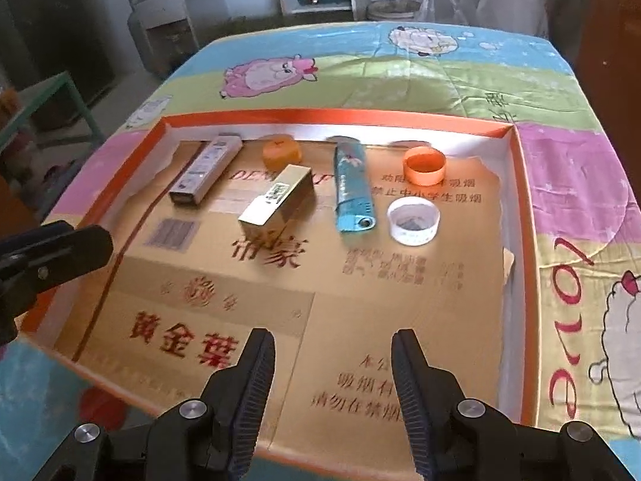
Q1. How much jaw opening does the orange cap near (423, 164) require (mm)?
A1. The orange cap near (423, 164): about 30 mm.

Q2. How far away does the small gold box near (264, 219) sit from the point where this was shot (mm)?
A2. Roughly 208 mm from the viewpoint.

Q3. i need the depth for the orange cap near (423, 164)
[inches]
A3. That's 9.7 in.

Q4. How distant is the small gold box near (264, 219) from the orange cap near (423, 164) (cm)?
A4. About 11.6 cm.

